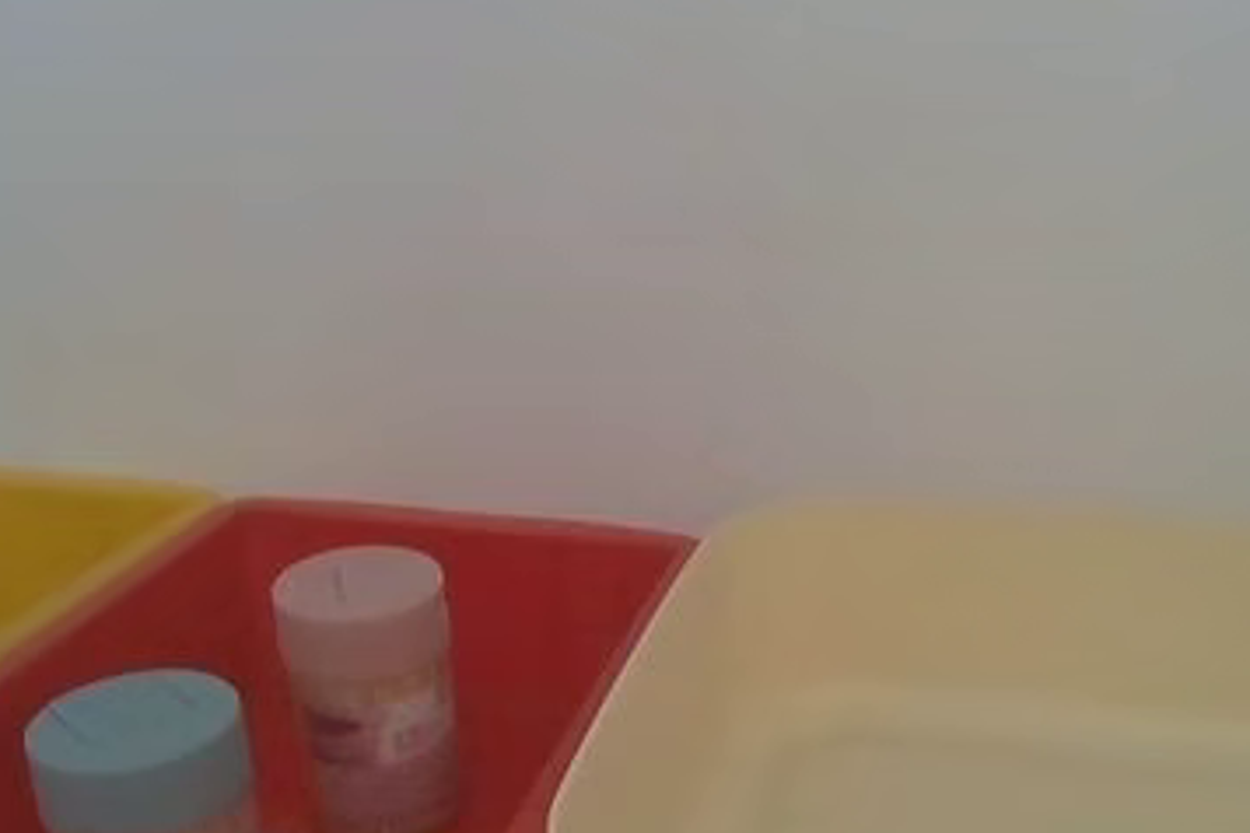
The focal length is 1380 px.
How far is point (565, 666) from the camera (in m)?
0.483
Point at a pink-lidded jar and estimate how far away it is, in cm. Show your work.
Location: (358, 610)
Edge pixels: (298, 706), (450, 685)
Size in the image = √((450 - 298)² + (706 - 685)²) = 153 px
Physical size ≈ 4.4 cm
Distance from the camera = focal length × physical size / size in the image = 1380 × 4.4 / 153 = 39.7 cm
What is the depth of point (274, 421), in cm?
56.4
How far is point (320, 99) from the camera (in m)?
0.511
